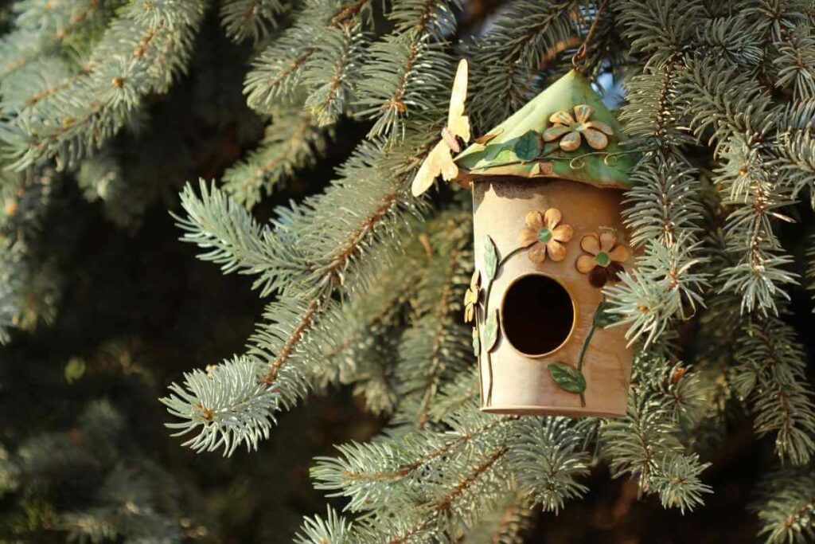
Quick one: depth of the metal butterfly ornament located at (x=448, y=138)?
A. 2000 mm
B. 909 mm
Answer: B.
From the camera's point of view, is the hanging birdhouse located at (x=543, y=248) more than 400 mm away?
A. No
B. Yes
Answer: B.
depth from camera for the green metal roof located at (x=551, y=151)
A. 1648 mm
B. 482 mm
C. 891 mm
D. 261 mm
Answer: C.
Is the point at (x=146, y=422) in front of the dark round opening located at (x=537, y=315), as seen from the camera?
A. Yes
B. No
Answer: B.
Let me know the depth of the butterfly wing located at (x=459, y=103).
A. 904 mm
B. 483 mm
Answer: A.
